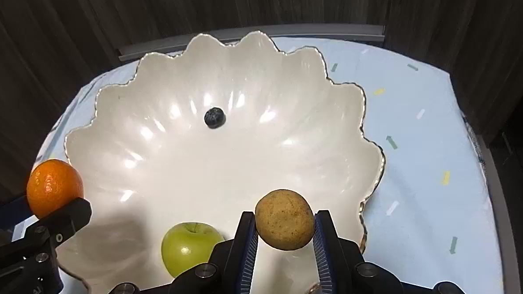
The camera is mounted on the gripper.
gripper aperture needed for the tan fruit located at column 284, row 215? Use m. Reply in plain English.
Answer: Close to 0.024m.
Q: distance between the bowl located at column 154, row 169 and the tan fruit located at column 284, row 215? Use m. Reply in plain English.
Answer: 0.201m or so.
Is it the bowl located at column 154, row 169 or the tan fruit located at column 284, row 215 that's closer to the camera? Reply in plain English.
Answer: The tan fruit is the nearer one.
